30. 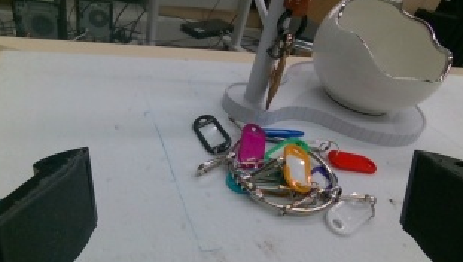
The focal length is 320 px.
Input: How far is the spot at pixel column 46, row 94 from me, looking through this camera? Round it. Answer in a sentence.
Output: The image puts the spot at pixel column 46, row 94 at a depth of 28 cm.
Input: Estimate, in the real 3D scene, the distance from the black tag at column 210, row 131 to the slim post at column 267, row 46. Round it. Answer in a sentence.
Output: The real-world distance between the black tag at column 210, row 131 and the slim post at column 267, row 46 is approximately 9 cm.
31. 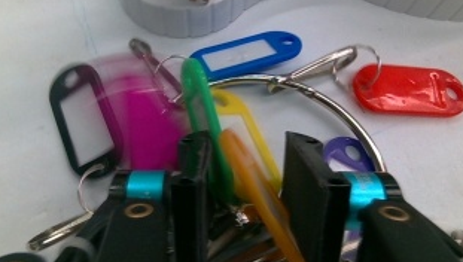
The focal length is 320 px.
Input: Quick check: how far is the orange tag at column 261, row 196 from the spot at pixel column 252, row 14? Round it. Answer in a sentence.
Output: The segment joining the orange tag at column 261, row 196 and the spot at pixel column 252, row 14 has a length of 9 cm.
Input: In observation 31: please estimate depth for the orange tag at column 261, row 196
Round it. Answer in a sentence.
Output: The camera sees the orange tag at column 261, row 196 at a depth of 9 cm.
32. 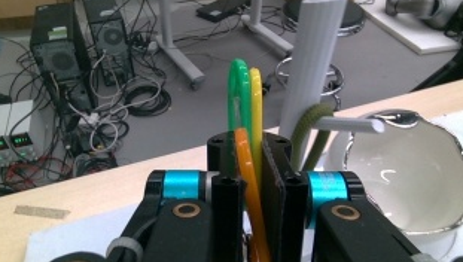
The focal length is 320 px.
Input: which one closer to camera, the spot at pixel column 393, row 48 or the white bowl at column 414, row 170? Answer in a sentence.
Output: Looking at the spot at pixel column 393, row 48 and the white bowl at column 414, row 170, what sits nearer the lens is the white bowl at column 414, row 170.
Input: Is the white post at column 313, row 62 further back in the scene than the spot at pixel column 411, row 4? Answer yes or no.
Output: No
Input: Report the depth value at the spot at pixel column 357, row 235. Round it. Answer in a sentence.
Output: The z-distance from the camera to the spot at pixel column 357, row 235 is 6 cm.
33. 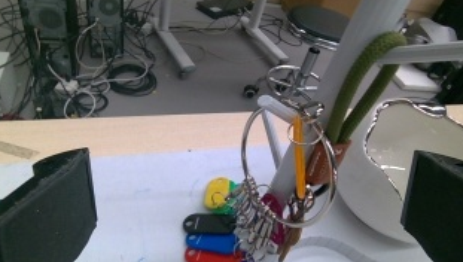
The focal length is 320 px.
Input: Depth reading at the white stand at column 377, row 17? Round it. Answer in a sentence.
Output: The white stand at column 377, row 17 sits 15 cm from the camera.
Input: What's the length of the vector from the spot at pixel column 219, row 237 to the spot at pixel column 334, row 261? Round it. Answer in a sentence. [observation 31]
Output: The distance separating the spot at pixel column 219, row 237 and the spot at pixel column 334, row 261 is roughly 3 cm.
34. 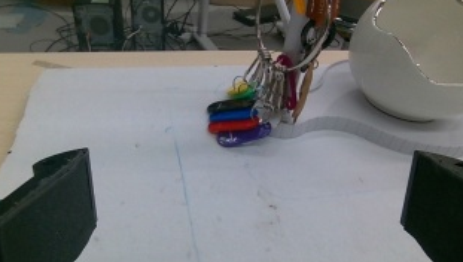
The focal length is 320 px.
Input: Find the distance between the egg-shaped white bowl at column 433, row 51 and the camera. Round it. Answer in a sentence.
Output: Relative to the camera, the egg-shaped white bowl at column 433, row 51 sits at a depth of 35 cm.
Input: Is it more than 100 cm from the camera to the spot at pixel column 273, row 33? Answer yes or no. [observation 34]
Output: Yes
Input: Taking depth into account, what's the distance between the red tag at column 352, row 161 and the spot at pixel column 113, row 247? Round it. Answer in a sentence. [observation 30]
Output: The 3D distance between the red tag at column 352, row 161 and the spot at pixel column 113, row 247 comes to 22 cm.
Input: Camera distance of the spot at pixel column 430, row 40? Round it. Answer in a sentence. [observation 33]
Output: The estimated depth of the spot at pixel column 430, row 40 from the camera is 212 cm.
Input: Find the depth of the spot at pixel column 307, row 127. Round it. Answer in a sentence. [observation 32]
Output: The distance from the camera to the spot at pixel column 307, row 127 comes out to 19 cm.
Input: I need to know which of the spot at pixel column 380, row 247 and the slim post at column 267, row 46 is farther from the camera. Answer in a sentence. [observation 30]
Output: Given the spot at pixel column 380, row 247 and the slim post at column 267, row 46, the farther one from the lens is the slim post at column 267, row 46.
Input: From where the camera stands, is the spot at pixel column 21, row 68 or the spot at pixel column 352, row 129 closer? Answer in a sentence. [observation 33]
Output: Of the spot at pixel column 21, row 68 and the spot at pixel column 352, row 129, the camera is closer to the spot at pixel column 352, row 129.
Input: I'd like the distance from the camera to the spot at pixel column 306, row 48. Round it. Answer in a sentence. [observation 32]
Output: The image puts the spot at pixel column 306, row 48 at a depth of 16 cm.
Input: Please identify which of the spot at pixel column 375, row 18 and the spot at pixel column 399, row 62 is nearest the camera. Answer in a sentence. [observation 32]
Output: Comparing how far the spot at pixel column 375, row 18 and the spot at pixel column 399, row 62 are from the camera, the nearer is the spot at pixel column 399, row 62.
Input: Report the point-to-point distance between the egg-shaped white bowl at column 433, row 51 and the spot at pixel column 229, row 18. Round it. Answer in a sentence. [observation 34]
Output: distance from the egg-shaped white bowl at column 433, row 51 to the spot at pixel column 229, row 18 is roughly 209 cm
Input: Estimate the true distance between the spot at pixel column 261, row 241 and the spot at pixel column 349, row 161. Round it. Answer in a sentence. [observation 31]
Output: The distance from the spot at pixel column 261, row 241 to the spot at pixel column 349, row 161 is 5 cm.
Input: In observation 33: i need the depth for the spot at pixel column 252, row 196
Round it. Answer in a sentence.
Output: In camera coordinates, the spot at pixel column 252, row 196 has a depth of 25 cm.
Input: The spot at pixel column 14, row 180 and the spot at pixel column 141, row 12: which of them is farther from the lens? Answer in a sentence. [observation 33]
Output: Seen from the camera, of the spot at pixel column 14, row 180 and the spot at pixel column 141, row 12 the further one is the spot at pixel column 141, row 12.
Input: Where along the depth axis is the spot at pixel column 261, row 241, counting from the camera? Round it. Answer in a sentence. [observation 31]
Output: The depth of the spot at pixel column 261, row 241 is 10 cm.
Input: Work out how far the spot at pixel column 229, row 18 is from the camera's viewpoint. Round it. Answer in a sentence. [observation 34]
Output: Measured from the camera, the spot at pixel column 229, row 18 is 231 cm away.
